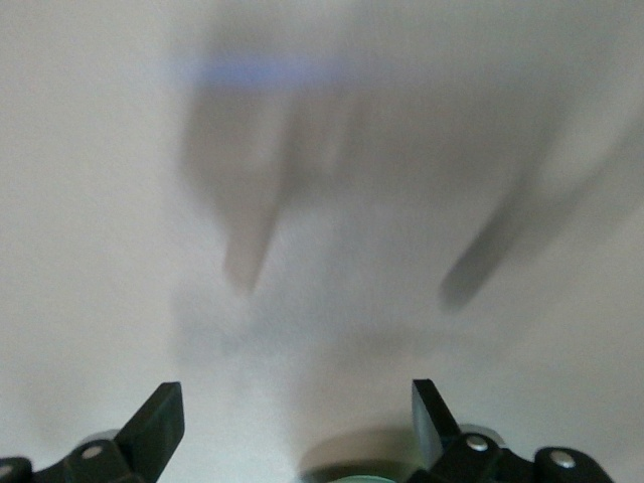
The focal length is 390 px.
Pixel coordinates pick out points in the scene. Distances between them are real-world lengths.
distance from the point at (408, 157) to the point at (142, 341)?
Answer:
Straight line: 160 mm.
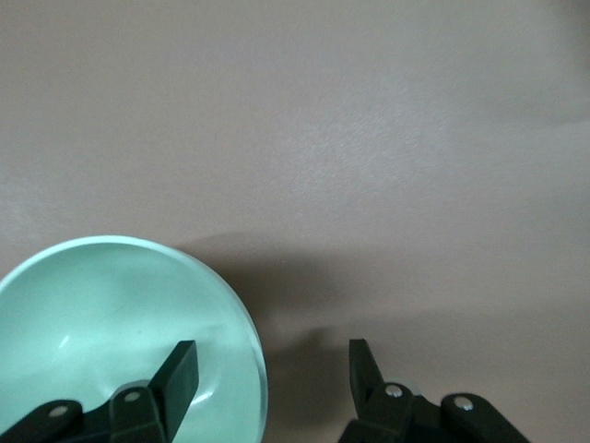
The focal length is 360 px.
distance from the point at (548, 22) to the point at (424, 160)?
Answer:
Straight line: 97 mm.
